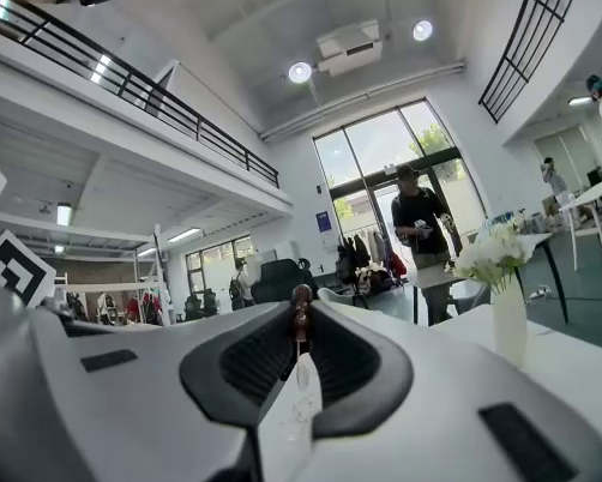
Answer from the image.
[INFO] distant one of pixel [238, 253], pixel [421, 181]: pixel [238, 253]
[INFO] closer to viewer pixel [190, 209] vs pixel [348, 208]: pixel [190, 209]
[INFO] distance between pixel [416, 317] and pixel [439, 120] (meters): 4.91
[INFO] lens-to-pixel [416, 317] distance (meters): 1.51
[INFO] pixel [252, 125] distance to camera (meters): 4.28
[INFO] pixel [421, 181] / pixel [190, 209] distance (meters): 5.18
[INFO] pixel [439, 120] camera distance (meters): 3.36
[INFO] d(pixel [348, 208], pixel [238, 253]) (meters): 3.46
